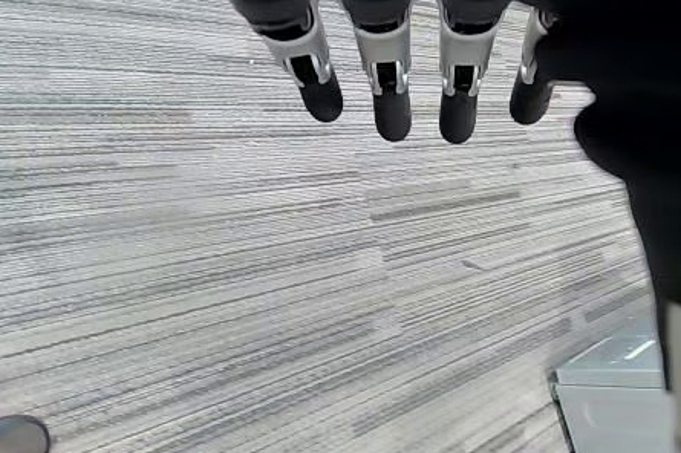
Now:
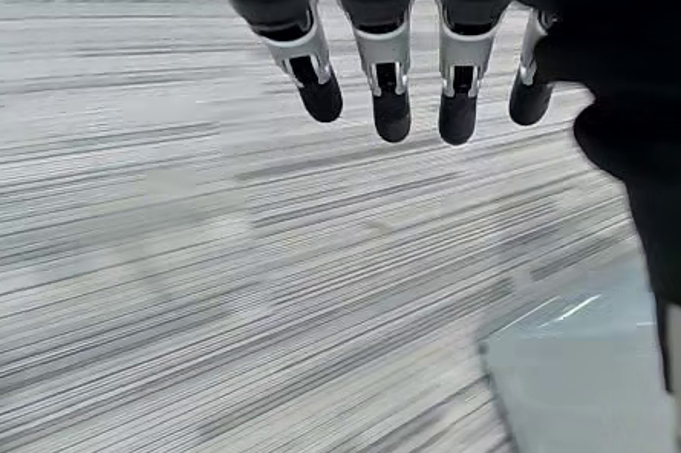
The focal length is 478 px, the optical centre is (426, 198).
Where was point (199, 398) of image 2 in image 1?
[353, 400]
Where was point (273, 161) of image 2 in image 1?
[401, 206]
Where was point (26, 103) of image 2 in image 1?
[237, 150]
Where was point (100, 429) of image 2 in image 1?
[286, 420]
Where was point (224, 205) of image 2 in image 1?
[368, 241]
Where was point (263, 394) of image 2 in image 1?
[396, 400]
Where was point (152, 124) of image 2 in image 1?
[320, 171]
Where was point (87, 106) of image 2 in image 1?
[278, 154]
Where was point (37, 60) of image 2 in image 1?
[244, 116]
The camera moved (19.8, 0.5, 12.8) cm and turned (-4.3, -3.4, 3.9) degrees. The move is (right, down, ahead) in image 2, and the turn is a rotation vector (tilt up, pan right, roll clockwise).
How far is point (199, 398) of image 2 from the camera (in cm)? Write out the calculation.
In image 1: (353, 400)
Lens distortion: small
Without the rotation = (353, 400) rotated by (4.3, 3.4, -3.9) degrees = (396, 361)
Shift in x = 396 - 199 = 197 px
Pixels from centre = 396 - 426 = -30 px
Depth = (focal length * move right - pixels from centre * move ahead) / shift = (478 * 19.8 - (-30) * 12.8) / 197 = (9464.4 - (-384)) / 197 = 9848.4 / 197 = 50.0 cm
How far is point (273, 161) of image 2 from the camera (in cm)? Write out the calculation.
In image 1: (401, 206)
Lens distortion: small
Without the rotation = (401, 206) rotated by (4.3, 3.4, -3.9) degrees = (429, 171)
Shift in x = 429 - 273 = 156 px
Pixels from centre = 429 - 426 = 3 px
Depth = (focal length * move right - pixels from centre * move ahead) / shift = (478 * 19.8 - 3 * 12.8) / 156 = (9464.4 - 38.4) / 156 = 9426 / 156 = 60.4 cm
